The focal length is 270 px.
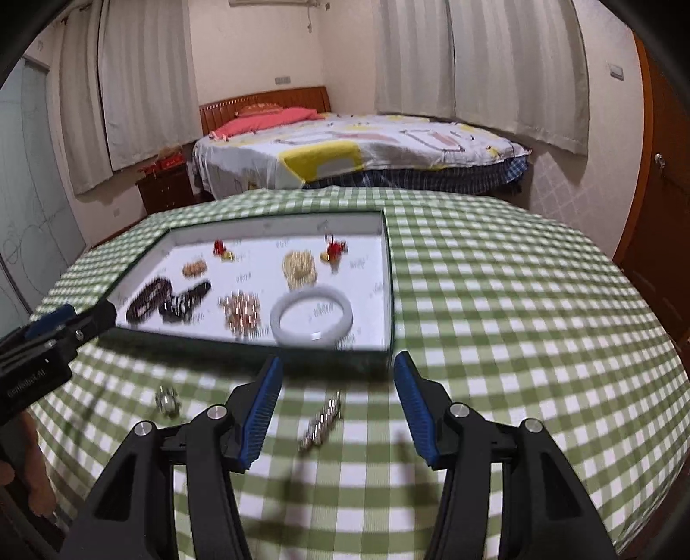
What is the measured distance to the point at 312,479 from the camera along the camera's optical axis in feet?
0.403

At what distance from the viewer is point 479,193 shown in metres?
0.995

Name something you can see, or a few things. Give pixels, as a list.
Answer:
- silver chain bracelet [322,420]

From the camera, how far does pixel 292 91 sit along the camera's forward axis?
6.731 ft

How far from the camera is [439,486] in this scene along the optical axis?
0.110m

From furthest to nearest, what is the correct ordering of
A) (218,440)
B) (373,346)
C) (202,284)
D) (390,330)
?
1. (202,284)
2. (373,346)
3. (390,330)
4. (218,440)

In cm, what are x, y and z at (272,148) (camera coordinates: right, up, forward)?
(-16.6, 38.2, 59.8)

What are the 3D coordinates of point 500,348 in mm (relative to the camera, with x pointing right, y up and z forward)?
(131, -42, 178)

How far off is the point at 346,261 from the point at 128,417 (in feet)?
0.858

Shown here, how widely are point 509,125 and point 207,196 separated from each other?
2.383 m

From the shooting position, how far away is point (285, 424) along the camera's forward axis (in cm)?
15.2

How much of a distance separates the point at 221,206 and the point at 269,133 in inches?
45.52

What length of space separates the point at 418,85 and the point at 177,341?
1998 millimetres

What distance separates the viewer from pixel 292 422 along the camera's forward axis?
15.2cm

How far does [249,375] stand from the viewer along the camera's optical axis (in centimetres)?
18.1

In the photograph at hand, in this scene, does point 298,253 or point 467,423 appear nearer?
point 467,423

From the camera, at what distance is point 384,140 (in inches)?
26.52

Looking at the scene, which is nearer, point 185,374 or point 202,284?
point 185,374
